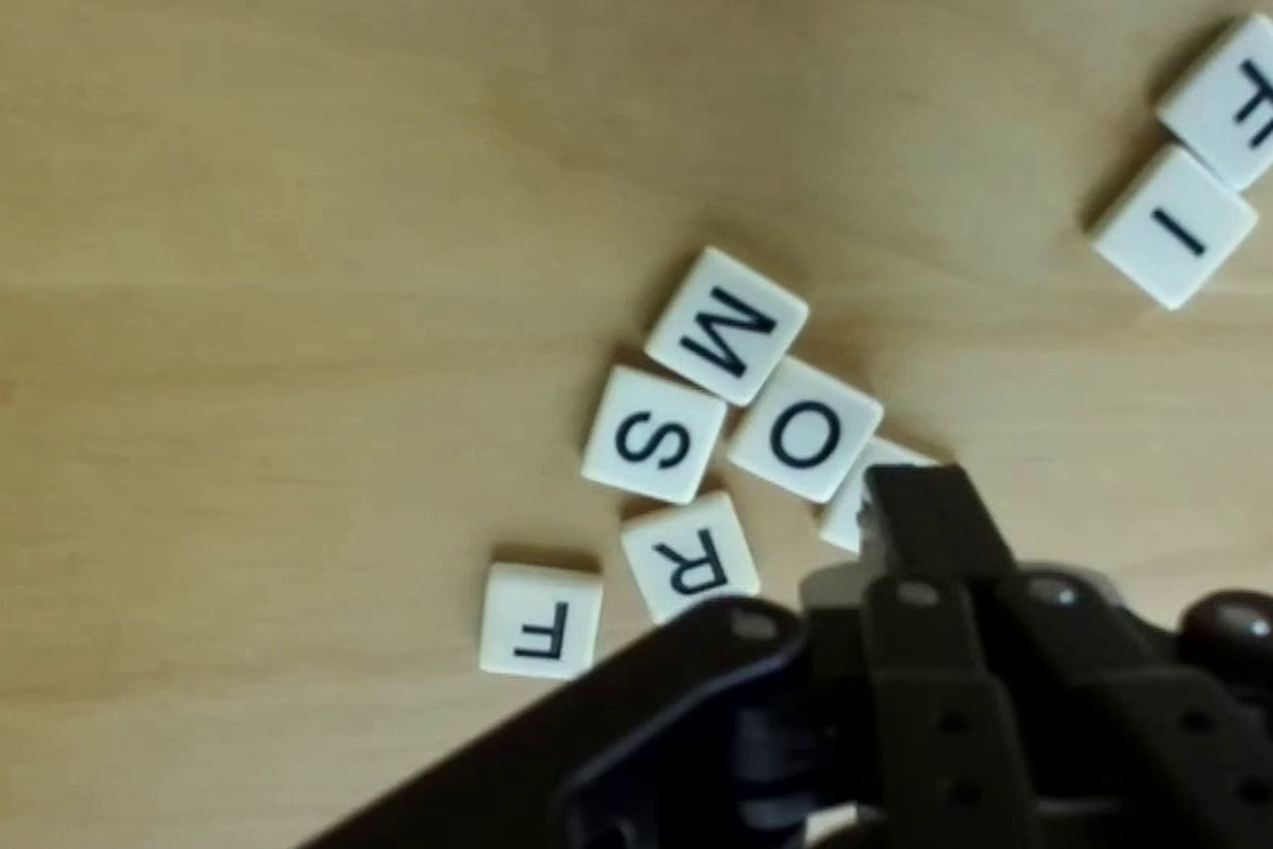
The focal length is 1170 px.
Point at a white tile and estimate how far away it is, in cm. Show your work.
Pixel: (729, 323)
Edges: (695, 382), (760, 273)
Size in the image = √((760 - 695)² + (382 - 273)²) = 127 px
Actual size ≈ 1.9 cm
Distance = focal length × actual size / size in the image = 1170 × 1.9 / 127 = 17.5 cm
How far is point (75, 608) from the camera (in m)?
0.18
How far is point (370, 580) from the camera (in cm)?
18.7
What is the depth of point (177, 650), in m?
0.19
